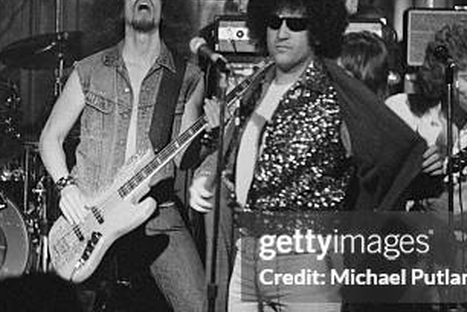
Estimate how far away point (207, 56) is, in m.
3.916
